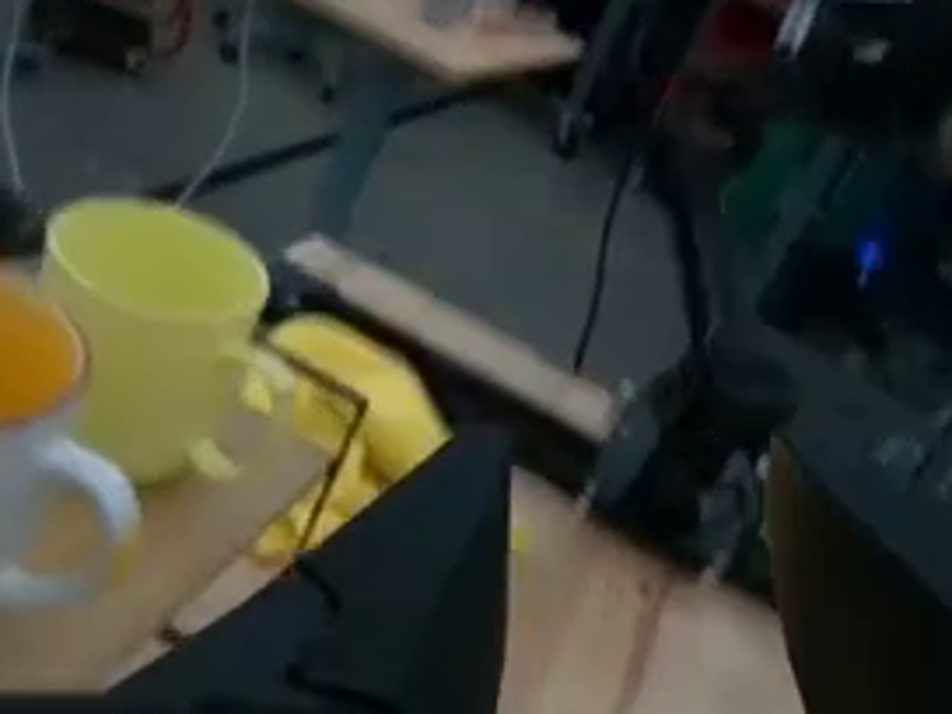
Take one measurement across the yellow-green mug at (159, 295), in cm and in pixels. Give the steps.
Real span ≈ 11.0 cm
Endpoints: (138, 199), (197, 466)
Apparent span = sqrt((197 - 138)^2 + (466 - 199)^2) = 273 px
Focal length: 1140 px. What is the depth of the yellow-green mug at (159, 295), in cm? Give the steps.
Depth = focal length * real span / apparent span = 1140 * 11.0 / 273 = 45.9 cm
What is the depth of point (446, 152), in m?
3.663
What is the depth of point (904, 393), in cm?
261.3
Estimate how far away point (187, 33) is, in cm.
358.5
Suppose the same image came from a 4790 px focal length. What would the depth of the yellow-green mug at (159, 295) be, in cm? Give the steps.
Depth = focal length * real span / apparent span = 4790 * 11.0 / 273 = 193.0 cm
